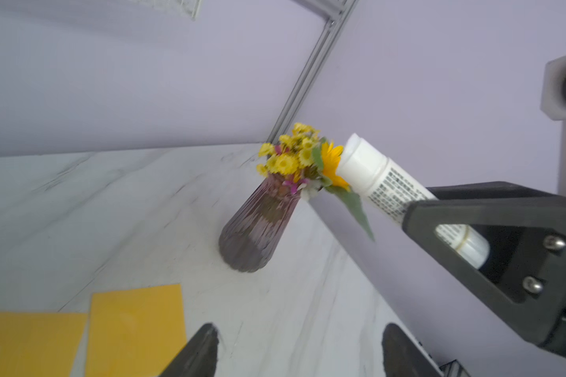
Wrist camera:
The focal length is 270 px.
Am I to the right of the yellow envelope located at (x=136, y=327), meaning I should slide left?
yep

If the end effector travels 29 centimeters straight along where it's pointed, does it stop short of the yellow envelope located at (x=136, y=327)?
nope

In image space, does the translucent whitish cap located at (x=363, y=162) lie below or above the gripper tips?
The translucent whitish cap located at (x=363, y=162) appears above the gripper tips in the shot.

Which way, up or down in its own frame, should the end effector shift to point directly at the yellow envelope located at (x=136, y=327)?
You'd move down.

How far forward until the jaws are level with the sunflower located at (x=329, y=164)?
Roughly 0.259 meters.

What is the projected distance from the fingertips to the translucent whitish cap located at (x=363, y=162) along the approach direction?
Around 0.068 meters forward.

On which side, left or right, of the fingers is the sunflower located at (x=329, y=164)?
From what I can see, right.

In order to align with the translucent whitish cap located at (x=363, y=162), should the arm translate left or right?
Right, as far as I can tell.

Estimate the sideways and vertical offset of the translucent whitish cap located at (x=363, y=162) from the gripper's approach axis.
Move 0.032 meters right and 0.036 meters up.

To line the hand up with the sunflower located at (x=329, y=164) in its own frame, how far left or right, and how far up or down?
Shift 0.034 meters right and 0.042 meters down.

